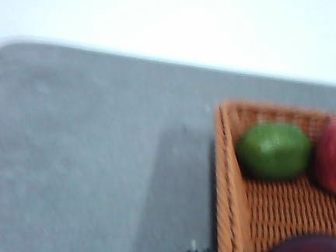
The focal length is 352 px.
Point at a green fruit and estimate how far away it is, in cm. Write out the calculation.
Position in the image: (274, 150)
Edge pixels: (274, 121), (274, 180)
Size in the image = 180 − 121 = 59 px
Actual size ≈ 5.9 cm
Distance = focal length × actual size / size in the image = 352 × 5.9 / 59 = 35.2 cm
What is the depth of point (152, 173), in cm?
37.1
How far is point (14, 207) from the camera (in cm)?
29.8
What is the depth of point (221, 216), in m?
0.227
